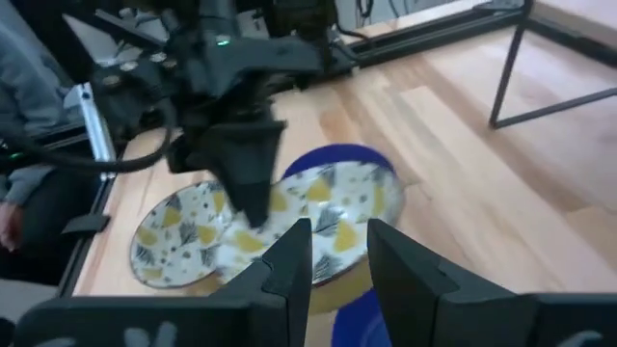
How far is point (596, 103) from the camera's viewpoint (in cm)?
37.7

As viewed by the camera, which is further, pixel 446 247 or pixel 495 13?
pixel 495 13

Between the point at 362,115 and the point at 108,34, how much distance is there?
1.261 feet

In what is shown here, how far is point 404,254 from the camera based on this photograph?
0.076 meters

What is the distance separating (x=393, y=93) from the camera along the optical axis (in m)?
0.480

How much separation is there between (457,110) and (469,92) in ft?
0.155

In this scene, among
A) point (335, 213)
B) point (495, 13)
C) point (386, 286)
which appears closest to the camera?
point (386, 286)

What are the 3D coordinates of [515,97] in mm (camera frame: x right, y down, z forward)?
(276, -104, 415)

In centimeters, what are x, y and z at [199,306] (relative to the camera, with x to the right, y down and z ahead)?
(-1.3, 1.5, 3.6)

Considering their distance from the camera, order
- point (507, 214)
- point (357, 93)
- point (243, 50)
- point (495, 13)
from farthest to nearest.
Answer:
point (495, 13) > point (357, 93) > point (507, 214) > point (243, 50)

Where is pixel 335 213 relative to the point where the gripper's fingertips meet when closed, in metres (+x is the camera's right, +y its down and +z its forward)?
(0.009, 0.009, 0.117)

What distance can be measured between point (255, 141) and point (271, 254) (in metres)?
0.156

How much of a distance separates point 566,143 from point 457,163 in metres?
0.119

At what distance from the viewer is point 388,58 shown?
553mm

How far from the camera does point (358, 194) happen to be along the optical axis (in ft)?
0.733

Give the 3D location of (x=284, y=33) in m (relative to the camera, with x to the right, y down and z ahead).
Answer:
(-0.039, -0.226, 0.495)

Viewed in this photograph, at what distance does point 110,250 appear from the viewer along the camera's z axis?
0.367 m

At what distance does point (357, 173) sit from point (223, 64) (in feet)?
0.392

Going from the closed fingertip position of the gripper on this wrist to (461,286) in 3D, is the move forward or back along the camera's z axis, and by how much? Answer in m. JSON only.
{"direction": "back", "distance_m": 0.048}

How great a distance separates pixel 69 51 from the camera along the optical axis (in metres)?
0.441

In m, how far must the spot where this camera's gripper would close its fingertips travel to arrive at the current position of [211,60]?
0.108

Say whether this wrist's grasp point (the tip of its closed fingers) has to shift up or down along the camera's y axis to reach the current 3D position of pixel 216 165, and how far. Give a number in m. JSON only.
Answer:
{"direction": "up", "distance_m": 0.026}

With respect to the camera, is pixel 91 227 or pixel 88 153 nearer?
pixel 91 227

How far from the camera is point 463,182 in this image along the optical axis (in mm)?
334

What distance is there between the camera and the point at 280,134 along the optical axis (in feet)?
0.755

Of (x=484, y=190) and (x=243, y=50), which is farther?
(x=484, y=190)

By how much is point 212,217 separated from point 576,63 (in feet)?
1.766
